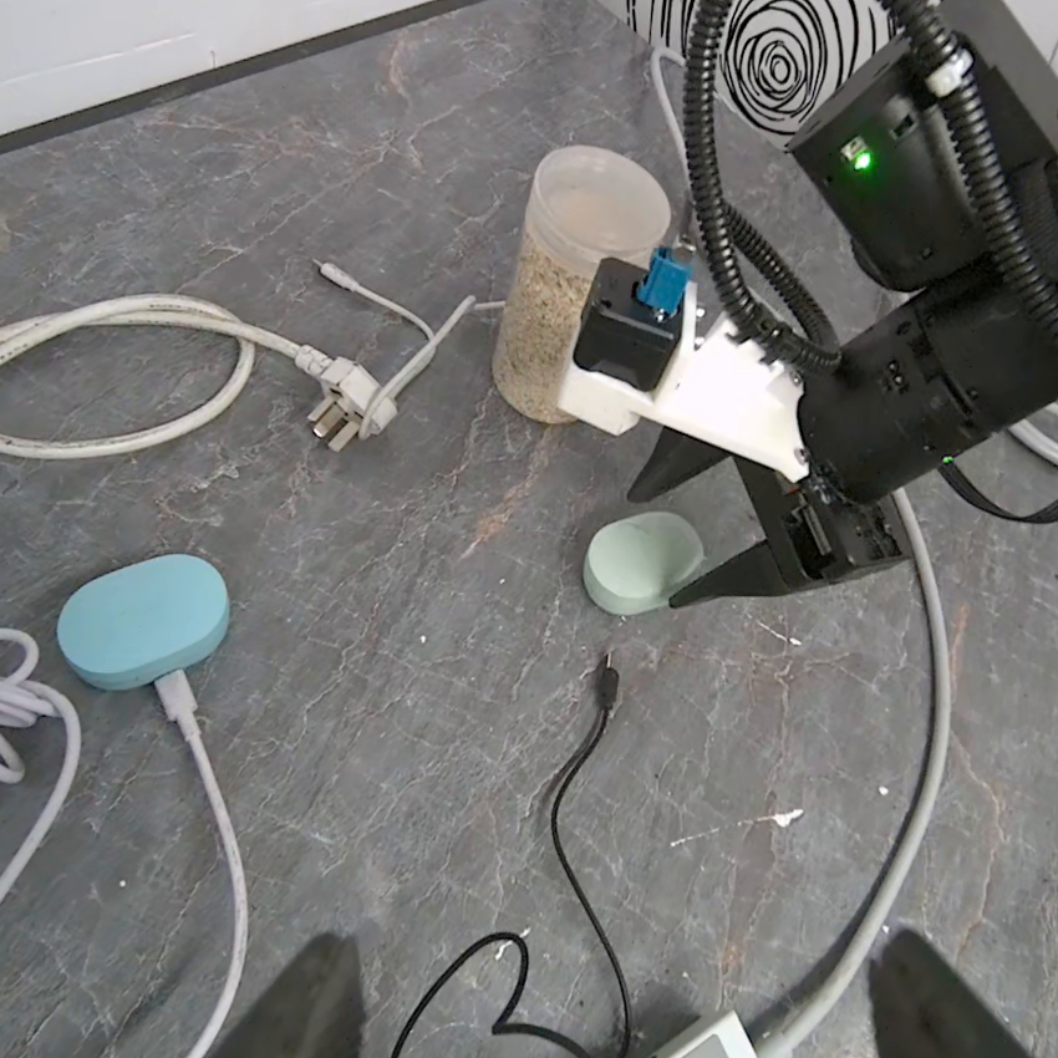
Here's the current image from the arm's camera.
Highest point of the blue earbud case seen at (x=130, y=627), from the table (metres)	0.026
